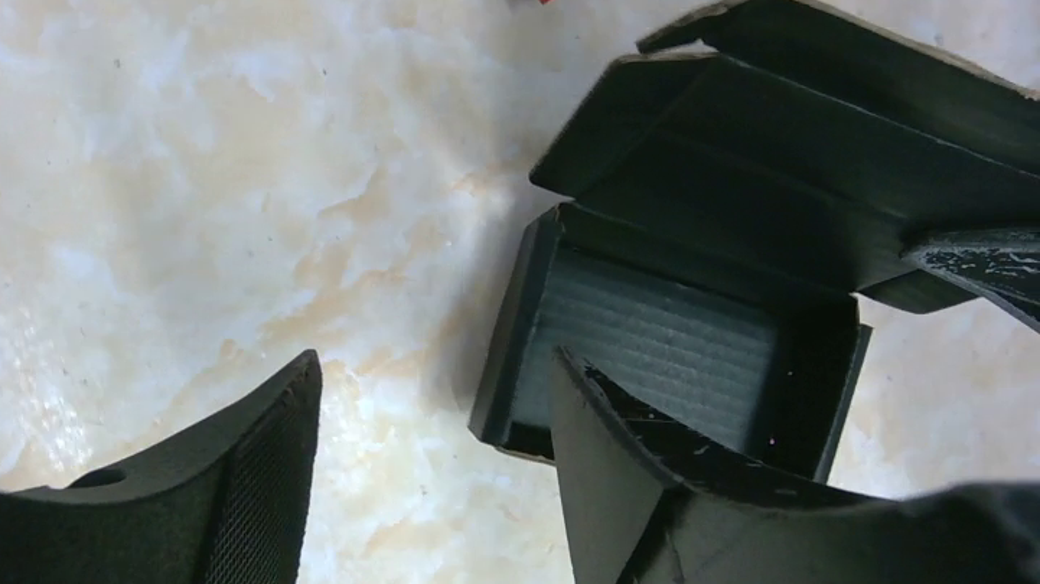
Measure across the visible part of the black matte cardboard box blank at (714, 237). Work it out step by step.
Actual span ≈ 13.8 cm
Endpoints: (570, 202), (965, 299)
Span in the image = √((965 - 570)² + (299 - 202)²) = 407 px
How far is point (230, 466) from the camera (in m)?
0.081
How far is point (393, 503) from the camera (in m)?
0.240
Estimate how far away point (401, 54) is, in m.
0.218
